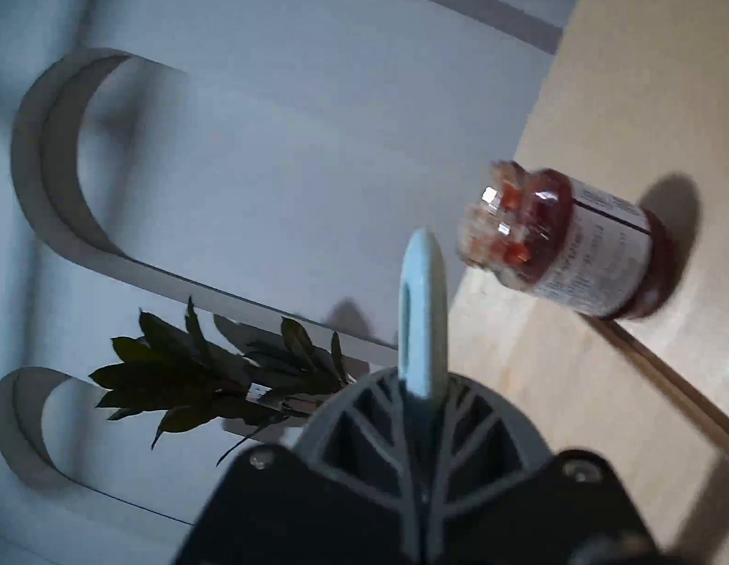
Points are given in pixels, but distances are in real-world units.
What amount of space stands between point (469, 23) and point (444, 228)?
76.2 cm

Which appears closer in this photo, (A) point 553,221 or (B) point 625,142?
(A) point 553,221

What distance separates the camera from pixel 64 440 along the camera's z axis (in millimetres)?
2178

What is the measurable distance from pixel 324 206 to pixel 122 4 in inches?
39.42

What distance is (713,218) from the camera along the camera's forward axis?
165mm

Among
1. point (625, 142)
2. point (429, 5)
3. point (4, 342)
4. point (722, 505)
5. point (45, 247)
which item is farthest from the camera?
point (4, 342)

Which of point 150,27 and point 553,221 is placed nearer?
point 553,221

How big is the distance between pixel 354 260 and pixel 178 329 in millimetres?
711

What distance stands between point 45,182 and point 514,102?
1.878 meters

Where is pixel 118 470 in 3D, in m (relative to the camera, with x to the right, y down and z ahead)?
(-1.220, 0.931, 2.215)

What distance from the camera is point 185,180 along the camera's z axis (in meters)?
1.779

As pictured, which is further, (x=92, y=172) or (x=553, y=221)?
(x=92, y=172)

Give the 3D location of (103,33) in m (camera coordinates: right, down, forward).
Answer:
(-0.917, -0.838, 1.439)

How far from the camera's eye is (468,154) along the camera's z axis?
1513 mm

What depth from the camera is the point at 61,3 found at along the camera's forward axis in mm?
1409

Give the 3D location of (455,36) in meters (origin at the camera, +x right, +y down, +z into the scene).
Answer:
(0.290, -0.811, 1.392)

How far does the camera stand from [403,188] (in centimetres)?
174.0

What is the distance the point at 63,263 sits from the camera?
1695 millimetres

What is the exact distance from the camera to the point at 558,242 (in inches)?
6.79

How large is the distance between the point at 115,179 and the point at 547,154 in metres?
1.859

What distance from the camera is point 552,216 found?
17.2cm

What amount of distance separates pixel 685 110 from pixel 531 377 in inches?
6.57

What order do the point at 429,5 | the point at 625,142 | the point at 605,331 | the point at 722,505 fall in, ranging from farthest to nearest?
the point at 429,5
the point at 625,142
the point at 605,331
the point at 722,505
